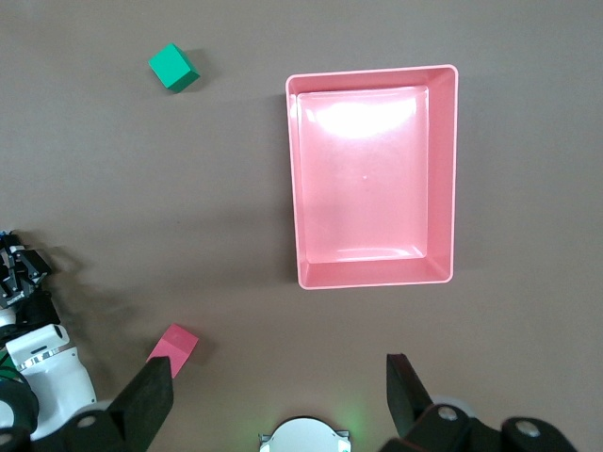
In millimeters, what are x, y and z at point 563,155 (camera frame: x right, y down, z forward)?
(443, -122, 615)

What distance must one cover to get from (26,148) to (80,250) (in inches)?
7.94

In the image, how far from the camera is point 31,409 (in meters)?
0.492

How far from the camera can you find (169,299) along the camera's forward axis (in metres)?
0.696

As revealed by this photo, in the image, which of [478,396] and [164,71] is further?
[478,396]

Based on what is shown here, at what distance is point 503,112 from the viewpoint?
0.603m

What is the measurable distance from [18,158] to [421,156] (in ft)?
2.332

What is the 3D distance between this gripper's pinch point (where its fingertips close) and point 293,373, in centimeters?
60.5

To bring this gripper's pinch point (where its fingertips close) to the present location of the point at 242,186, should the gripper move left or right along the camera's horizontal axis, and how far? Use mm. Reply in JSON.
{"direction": "left", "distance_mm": 97}

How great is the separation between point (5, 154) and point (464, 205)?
82.0 cm

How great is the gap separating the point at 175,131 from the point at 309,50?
263 mm

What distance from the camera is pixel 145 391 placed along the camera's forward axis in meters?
0.124

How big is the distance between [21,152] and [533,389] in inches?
41.85

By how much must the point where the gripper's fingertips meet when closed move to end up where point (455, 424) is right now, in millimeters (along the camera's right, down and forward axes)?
(52, -6, -65)

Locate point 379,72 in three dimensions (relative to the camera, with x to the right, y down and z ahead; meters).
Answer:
(0.107, -0.220, 0.517)

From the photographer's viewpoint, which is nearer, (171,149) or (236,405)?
(171,149)

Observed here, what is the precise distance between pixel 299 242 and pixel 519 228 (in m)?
0.399

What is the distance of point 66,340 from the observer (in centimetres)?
56.2

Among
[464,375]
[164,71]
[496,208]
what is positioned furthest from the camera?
[464,375]

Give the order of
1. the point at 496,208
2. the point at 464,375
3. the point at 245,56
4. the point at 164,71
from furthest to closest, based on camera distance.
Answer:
the point at 464,375
the point at 496,208
the point at 245,56
the point at 164,71

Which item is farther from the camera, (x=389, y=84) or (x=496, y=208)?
(x=496, y=208)

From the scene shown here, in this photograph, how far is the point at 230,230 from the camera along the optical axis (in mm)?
663

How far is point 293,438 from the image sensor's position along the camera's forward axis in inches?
27.81

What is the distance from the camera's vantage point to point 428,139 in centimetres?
61.3

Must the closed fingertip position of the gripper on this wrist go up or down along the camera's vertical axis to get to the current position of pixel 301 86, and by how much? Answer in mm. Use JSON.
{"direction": "up", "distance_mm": 277}

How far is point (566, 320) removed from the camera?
0.681m

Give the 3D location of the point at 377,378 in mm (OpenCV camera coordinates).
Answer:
(146, 299, 721)
